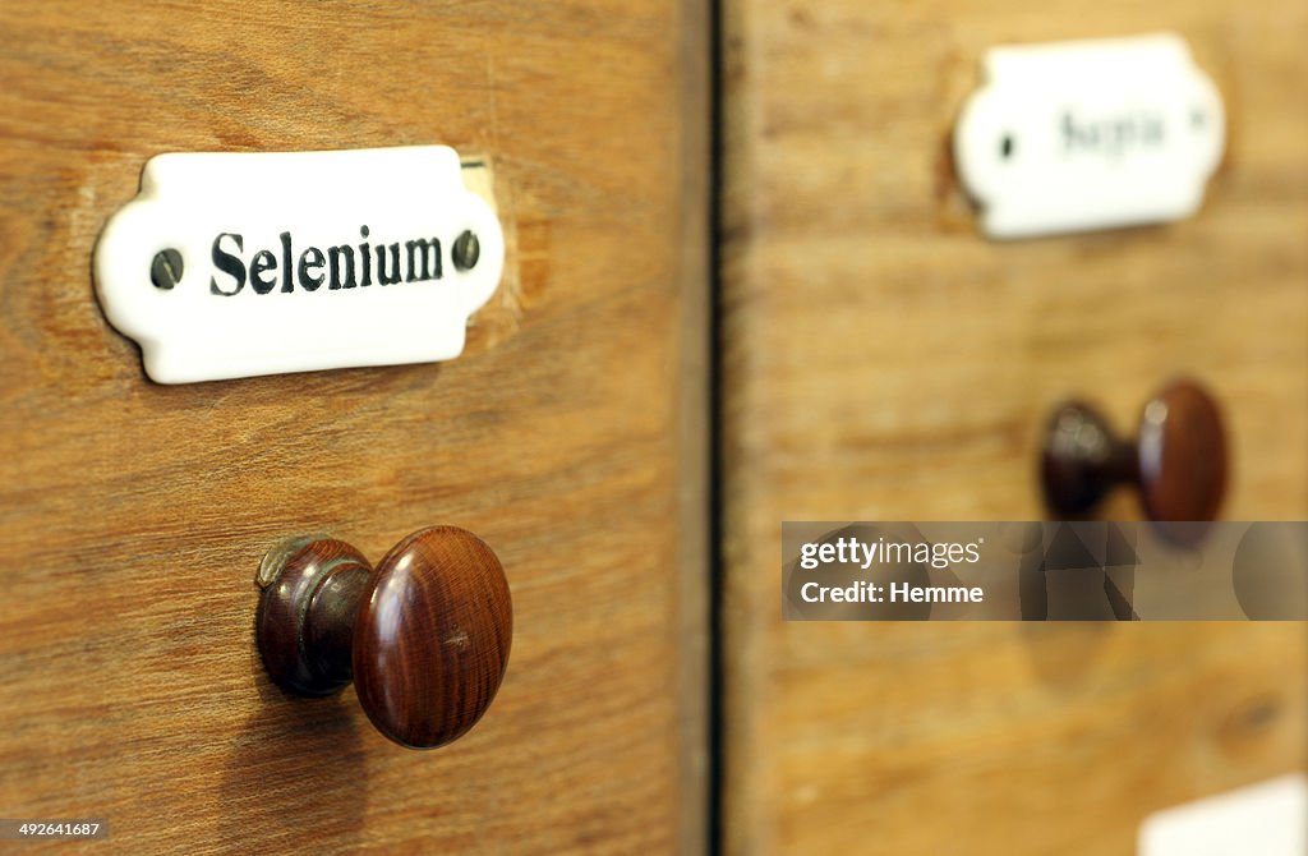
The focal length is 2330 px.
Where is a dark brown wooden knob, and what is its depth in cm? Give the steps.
Location: (391, 629)
Edges: (261, 602), (506, 652)
Apparent size = sqrt((506 - 261)^2 + (652 - 602)^2) = 250 px
Physical size: about 3.1 cm
Distance from the camera = focal length * physical size / apparent size = 2330 * 3.1 / 250 = 28.9 cm
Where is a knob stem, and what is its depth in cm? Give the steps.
Location: (311, 612)
Edges: (303, 694), (317, 535)
Apparent size = sqrt((317 - 303)^2 + (694 - 535)^2) = 160 px
Physical size: about 2.0 cm
Distance from the camera = focal length * physical size / apparent size = 2330 * 2.0 / 160 = 29.1 cm
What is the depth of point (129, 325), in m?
0.277
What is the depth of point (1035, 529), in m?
0.387
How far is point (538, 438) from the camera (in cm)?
32.7
